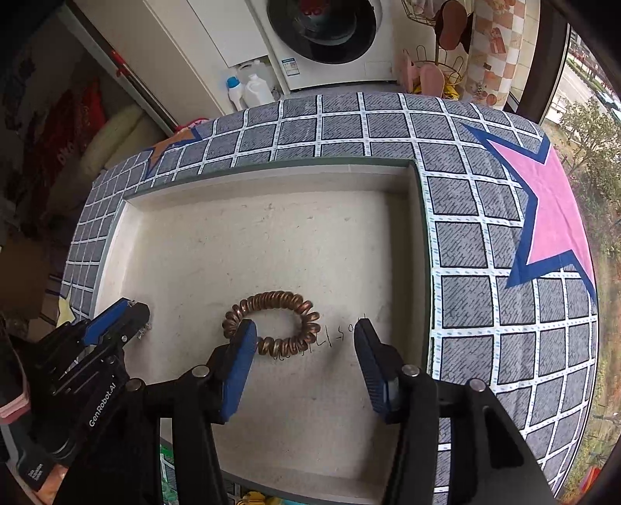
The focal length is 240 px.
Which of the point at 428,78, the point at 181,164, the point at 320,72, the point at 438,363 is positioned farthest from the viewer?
the point at 320,72

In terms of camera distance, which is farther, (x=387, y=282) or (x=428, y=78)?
(x=428, y=78)

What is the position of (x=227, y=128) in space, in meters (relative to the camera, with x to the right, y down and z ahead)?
(-0.089, -0.159, 0.235)

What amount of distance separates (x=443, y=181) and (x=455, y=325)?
10.7 cm

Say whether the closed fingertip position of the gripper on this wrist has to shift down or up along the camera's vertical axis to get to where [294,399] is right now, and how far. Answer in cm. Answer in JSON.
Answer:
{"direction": "down", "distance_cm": 4.7}

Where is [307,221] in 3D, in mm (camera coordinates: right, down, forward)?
(3, -31, 169)

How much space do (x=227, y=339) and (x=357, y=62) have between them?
1266mm

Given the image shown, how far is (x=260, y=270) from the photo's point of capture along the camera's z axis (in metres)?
0.166

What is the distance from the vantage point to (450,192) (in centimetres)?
14.9

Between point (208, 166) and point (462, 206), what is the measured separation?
0.785 feet

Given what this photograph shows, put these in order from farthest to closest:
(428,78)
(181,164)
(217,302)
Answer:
(428,78), (181,164), (217,302)

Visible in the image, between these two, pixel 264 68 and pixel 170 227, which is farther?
pixel 264 68

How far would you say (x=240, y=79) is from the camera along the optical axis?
914 mm

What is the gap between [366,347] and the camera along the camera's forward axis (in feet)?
0.307

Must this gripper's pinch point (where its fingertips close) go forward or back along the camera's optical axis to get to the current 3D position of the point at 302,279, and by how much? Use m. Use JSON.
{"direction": "forward", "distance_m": 0.026}

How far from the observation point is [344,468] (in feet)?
0.363

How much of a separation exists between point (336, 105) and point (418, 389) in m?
0.244

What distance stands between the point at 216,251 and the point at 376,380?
0.495 feet

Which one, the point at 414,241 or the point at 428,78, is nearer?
the point at 414,241

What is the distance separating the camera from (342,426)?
0.120 m

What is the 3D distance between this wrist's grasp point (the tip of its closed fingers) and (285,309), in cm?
2.7

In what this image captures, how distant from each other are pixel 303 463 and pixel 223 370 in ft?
0.344

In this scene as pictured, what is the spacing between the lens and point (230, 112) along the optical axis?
3.186 feet

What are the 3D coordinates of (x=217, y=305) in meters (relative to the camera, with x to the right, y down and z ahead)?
(-0.063, 0.030, 0.166)

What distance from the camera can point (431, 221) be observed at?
0.147 meters

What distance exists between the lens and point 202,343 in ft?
0.525

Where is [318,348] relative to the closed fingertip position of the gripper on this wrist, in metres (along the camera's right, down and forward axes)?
(0.008, 0.014, 0.010)
